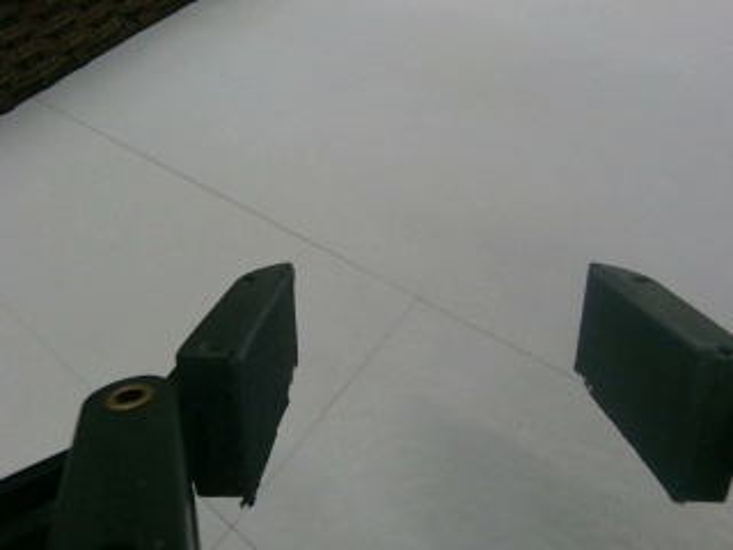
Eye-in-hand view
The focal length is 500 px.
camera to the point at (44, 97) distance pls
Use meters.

I'd say 0.317 meters.

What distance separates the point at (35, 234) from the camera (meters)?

Close to 0.237 meters.

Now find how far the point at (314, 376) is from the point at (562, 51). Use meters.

Straight line: 0.215 meters.

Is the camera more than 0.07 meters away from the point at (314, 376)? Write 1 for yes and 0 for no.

1

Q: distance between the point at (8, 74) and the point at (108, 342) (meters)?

Around 0.216 meters, point to point.

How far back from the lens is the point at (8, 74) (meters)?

0.304 meters from the camera.

